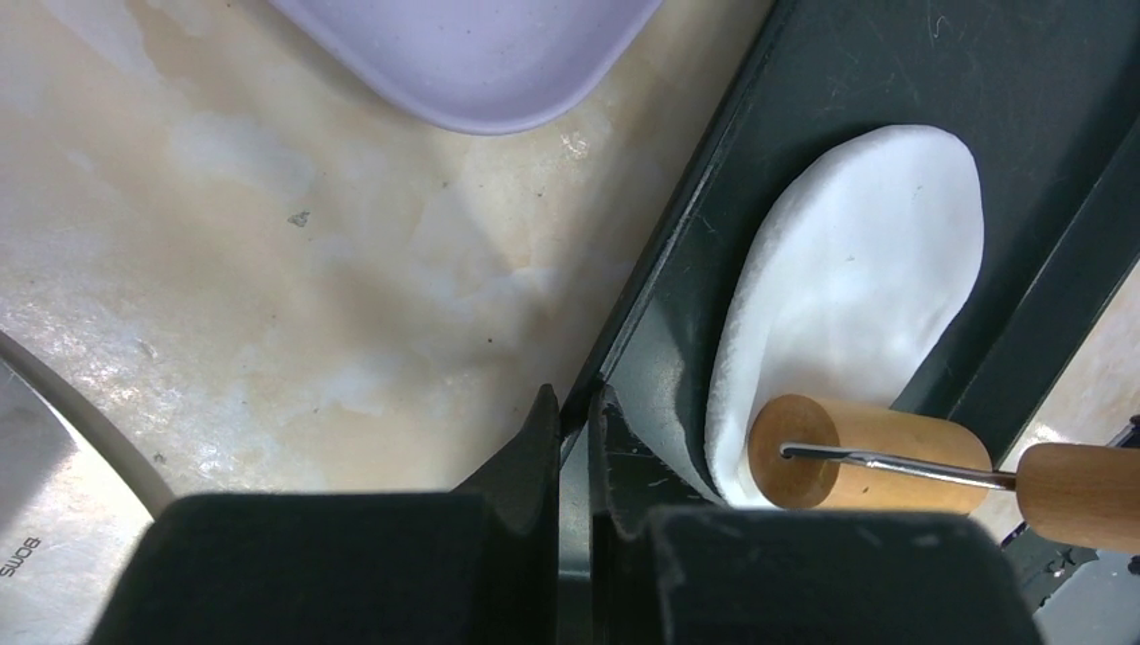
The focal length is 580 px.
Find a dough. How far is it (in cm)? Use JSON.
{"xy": [865, 255], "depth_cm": 19.6}
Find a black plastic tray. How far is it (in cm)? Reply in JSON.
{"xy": [1011, 73], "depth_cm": 21.2}
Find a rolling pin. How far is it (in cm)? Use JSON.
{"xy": [836, 450], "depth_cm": 18.5}
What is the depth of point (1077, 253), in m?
0.264
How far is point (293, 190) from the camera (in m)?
0.123
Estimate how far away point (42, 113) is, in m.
0.101
